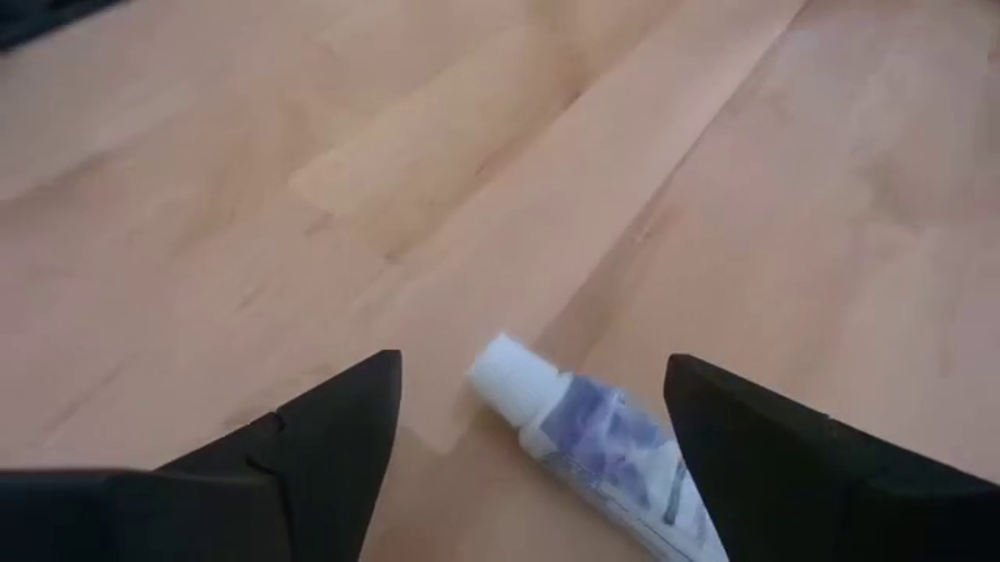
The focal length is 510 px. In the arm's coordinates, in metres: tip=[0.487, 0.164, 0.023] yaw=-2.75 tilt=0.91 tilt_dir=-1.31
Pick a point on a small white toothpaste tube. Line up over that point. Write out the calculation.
Small white toothpaste tube: pixel (602, 445)
Where the gripper would land: (529, 392)
Gap right in the picture ~ 0.017 m
Gap up in the picture ~ -0.011 m
Picture right, in the arm's axes = (cos(yaw), sin(yaw)) = (cos(-2.75), sin(-2.75)) = (-0.924, -0.382)
Picture up, in the arm's axes = (-sin(yaw), cos(yaw)) = (0.382, -0.924)
Move = gap right * picture right + gap up * picture up = 0.017 * (-0.924, -0.382) + (-0.011) * (0.382, -0.924) = (-0.020, 0.004) m
Goal = tip + move = (0.487, 0.164) + (-0.020, 0.004) = (0.467, 0.168) m
Length of the move = sqrt((-0.020)**2 + 0.004**2) = 0.02040 m
Lined up to begin with (within 0.02 m)? 0.02040 >= 0.02, so no
